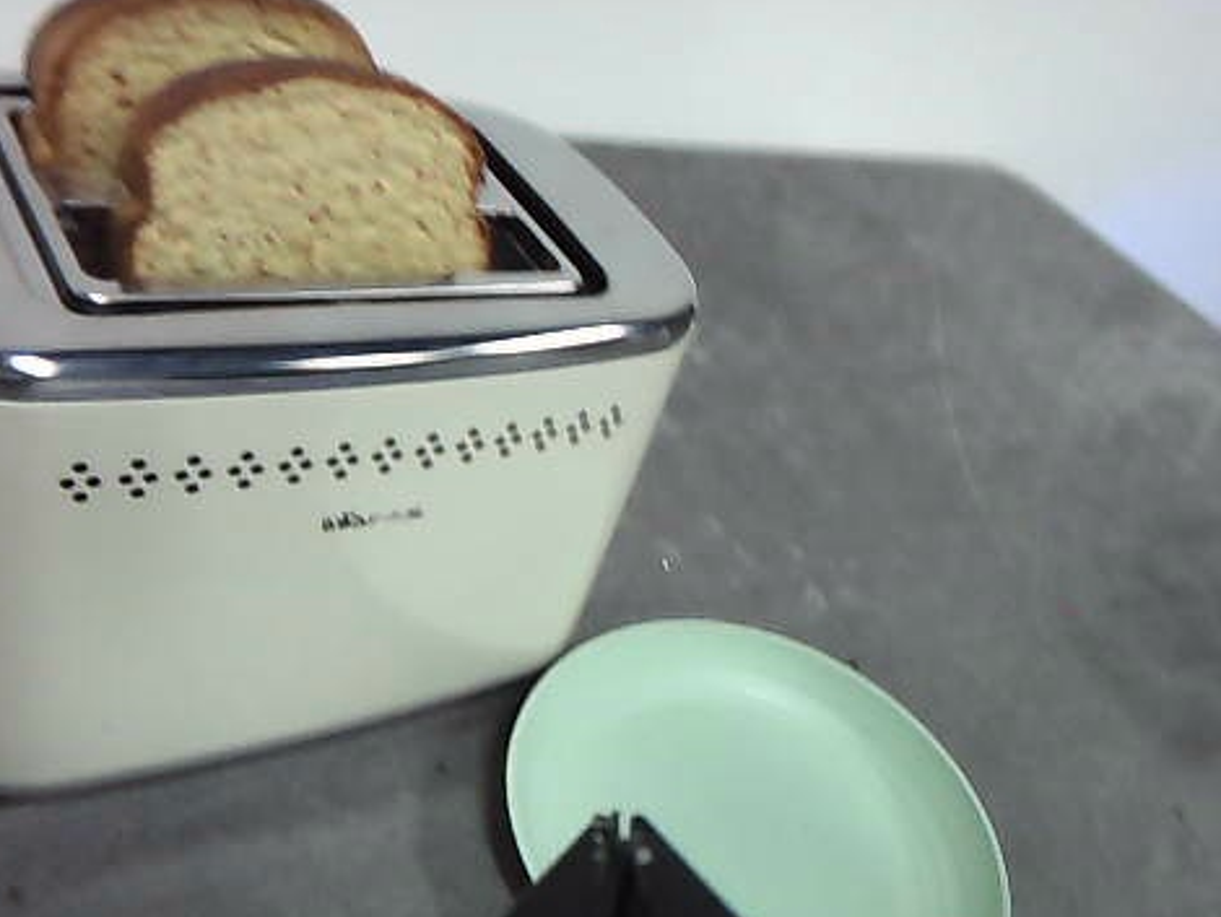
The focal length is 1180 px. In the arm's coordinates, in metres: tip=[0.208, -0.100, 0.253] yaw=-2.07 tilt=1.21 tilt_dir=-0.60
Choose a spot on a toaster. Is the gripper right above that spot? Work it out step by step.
Toaster: pixel (235, 552)
Where the gripper would land: below the image
Error right in the image ≈ -0.078 m
Error up in the image ≈ 0.182 m
Image right, in the arm's axes = (cos(yaw), sin(yaw)) = (cos(-2.07), sin(-2.07)) = (-0.479, -0.878)
Image up, in the arm's axes = (-sin(yaw), cos(yaw)) = (0.878, -0.479)
Move = error right · image right + error up · image up = -0.078 · (-0.479, -0.878) + 0.182 · (0.878, -0.479) = (0.197, -0.019) m
Target = tip + move = (0.208, -0.100) + (0.197, -0.019) = (0.405, -0.119) m
Distance to move = √(0.197² + (-0.019)²) = 0.198 m
Lined up (within 0.02 m)? 0.198 ≥ 0.02, so no
